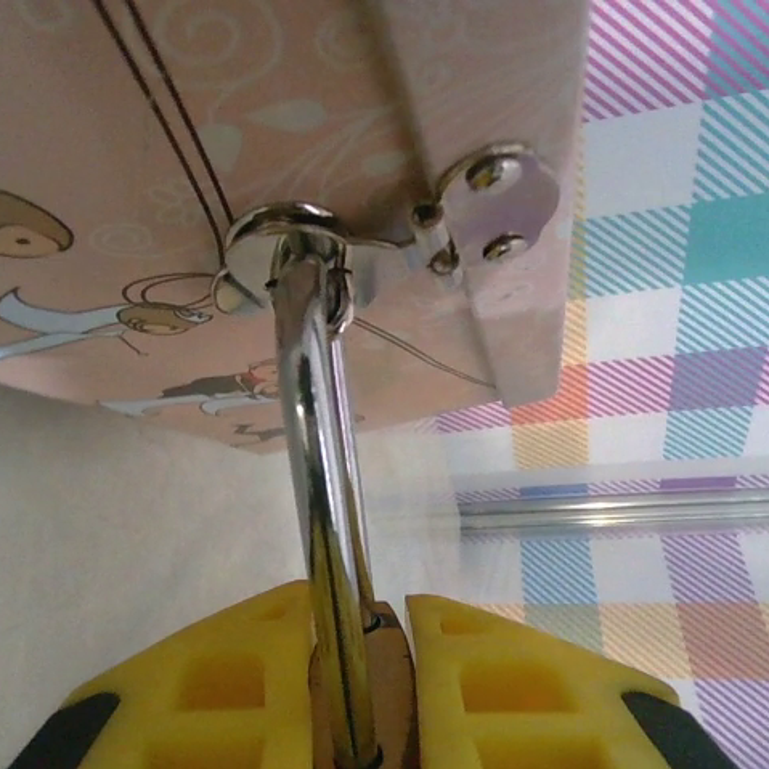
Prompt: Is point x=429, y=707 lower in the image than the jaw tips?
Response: Yes.

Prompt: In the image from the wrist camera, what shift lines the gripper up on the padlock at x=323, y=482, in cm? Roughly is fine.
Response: Left by 0 cm; up by 4 cm.

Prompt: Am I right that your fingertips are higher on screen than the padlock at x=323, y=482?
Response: No.

